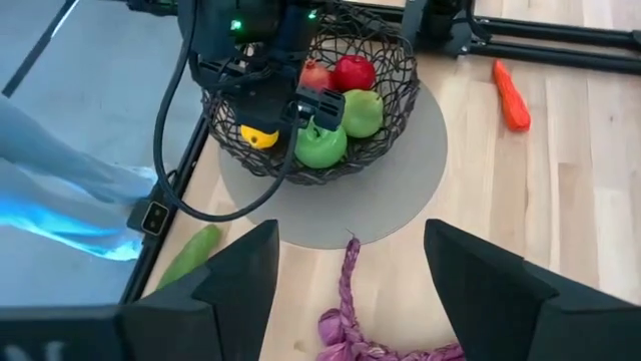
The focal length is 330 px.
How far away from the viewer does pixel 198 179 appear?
0.533 metres

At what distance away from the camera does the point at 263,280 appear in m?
0.083

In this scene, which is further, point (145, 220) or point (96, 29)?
point (96, 29)

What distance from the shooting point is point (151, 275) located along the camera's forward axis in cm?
48.3

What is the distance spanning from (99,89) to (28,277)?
3.253 ft

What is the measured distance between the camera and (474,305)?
7.6 centimetres

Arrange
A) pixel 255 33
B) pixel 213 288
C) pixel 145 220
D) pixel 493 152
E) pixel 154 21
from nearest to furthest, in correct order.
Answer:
1. pixel 213 288
2. pixel 255 33
3. pixel 145 220
4. pixel 493 152
5. pixel 154 21

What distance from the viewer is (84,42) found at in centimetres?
190.5

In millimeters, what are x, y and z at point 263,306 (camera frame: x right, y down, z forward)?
(-15, 34, 85)

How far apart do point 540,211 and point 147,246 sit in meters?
0.593

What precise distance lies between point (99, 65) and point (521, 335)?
2.296 metres

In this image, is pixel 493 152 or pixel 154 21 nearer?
pixel 493 152

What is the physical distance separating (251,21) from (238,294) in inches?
10.73

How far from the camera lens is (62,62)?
1.857m

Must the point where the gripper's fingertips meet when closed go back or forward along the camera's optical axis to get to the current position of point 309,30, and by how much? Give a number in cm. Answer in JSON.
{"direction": "forward", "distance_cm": 20.5}

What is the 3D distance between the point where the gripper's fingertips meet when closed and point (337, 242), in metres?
0.372

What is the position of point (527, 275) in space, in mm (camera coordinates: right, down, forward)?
(43, 20, 66)

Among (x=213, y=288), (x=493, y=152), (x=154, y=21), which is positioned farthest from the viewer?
(x=154, y=21)

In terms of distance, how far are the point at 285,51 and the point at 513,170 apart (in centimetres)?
39.3

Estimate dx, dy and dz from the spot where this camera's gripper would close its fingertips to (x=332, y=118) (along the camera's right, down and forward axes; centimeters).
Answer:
(0.2, -8.7, 25.8)

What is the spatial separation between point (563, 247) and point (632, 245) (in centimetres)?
9.1

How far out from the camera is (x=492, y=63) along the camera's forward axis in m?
0.571

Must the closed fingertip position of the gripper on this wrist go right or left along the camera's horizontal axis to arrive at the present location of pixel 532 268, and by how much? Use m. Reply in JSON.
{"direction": "right", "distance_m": 0.036}

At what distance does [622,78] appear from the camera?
1.760 feet

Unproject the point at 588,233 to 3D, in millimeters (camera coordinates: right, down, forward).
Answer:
(380, 77, 450)

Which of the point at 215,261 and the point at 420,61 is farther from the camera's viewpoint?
the point at 420,61

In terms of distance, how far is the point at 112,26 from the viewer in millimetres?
1934
